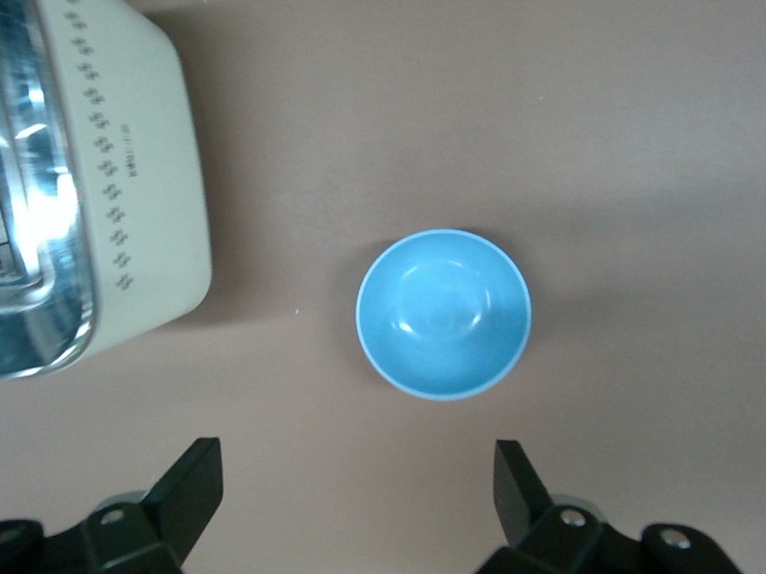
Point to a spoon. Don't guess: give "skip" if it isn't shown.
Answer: skip
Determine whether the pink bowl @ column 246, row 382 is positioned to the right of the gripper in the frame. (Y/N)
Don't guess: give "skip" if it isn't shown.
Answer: skip
Locate a blue bowl with one point. Don't guess: give "skip" if it isn't shown.
Answer: column 443, row 315
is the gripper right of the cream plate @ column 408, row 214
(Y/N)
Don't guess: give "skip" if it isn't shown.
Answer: skip
